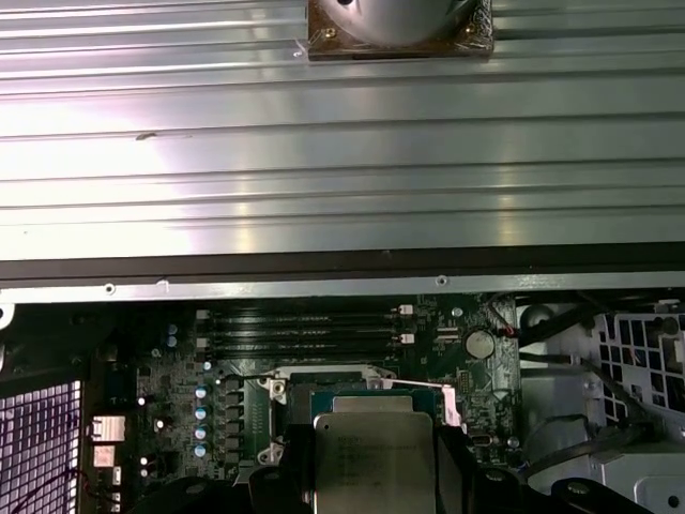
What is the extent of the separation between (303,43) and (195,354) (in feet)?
0.92

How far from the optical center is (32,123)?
0.38m

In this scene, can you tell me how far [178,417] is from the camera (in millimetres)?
315

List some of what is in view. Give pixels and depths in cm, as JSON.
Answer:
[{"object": "cpu", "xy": [375, 462], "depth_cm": 14.9}]

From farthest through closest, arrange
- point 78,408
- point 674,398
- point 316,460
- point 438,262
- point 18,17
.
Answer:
point 18,17 → point 78,408 → point 674,398 → point 438,262 → point 316,460

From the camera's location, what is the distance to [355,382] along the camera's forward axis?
309 millimetres

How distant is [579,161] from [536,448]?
235 millimetres

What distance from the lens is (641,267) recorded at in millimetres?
169

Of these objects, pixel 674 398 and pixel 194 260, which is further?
pixel 674 398

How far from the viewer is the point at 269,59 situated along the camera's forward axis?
1.223 feet

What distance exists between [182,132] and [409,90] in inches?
7.91

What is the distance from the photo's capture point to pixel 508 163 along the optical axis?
358 millimetres

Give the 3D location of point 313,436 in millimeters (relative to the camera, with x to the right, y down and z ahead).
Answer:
(-10, 61, 149)

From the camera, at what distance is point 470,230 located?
13.96 inches

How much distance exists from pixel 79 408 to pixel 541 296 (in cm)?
34.4

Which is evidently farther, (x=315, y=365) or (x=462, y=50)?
(x=462, y=50)

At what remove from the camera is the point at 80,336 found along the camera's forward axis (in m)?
0.25

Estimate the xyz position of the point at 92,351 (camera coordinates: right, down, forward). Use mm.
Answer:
(-158, 56, 268)
